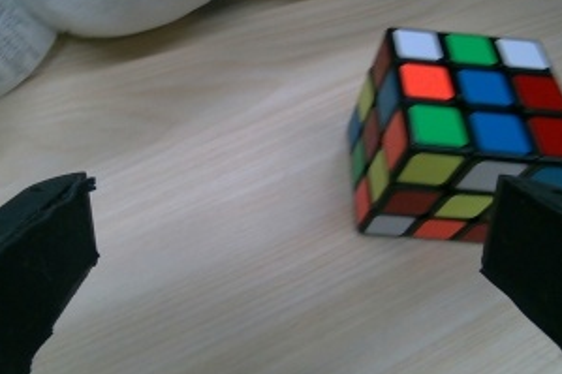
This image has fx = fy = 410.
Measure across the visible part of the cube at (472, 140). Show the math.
Real span ≈ 7.5 cm
Endpoints: (466, 239), (480, 35)
Span in pixels = √((480 - 466)² + (239 - 35)²) = 204 px
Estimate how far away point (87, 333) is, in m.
0.138
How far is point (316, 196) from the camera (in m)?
0.172
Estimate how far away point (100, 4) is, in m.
0.172
